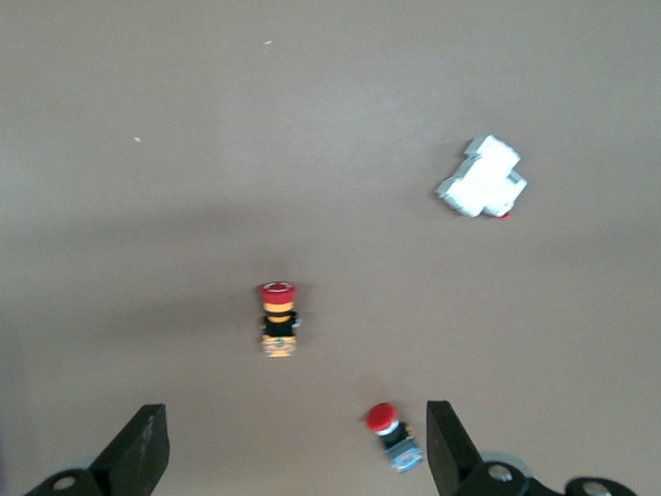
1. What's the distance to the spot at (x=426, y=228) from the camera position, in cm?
Roughly 49.9cm
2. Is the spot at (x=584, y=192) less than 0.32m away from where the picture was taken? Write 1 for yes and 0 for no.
0
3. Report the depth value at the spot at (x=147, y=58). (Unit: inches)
Roughly 17.2in
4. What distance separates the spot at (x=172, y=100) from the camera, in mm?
Roughly 448mm
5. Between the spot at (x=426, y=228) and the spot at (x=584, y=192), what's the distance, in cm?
Roughly 19.0cm
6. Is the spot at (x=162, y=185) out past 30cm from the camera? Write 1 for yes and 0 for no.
1
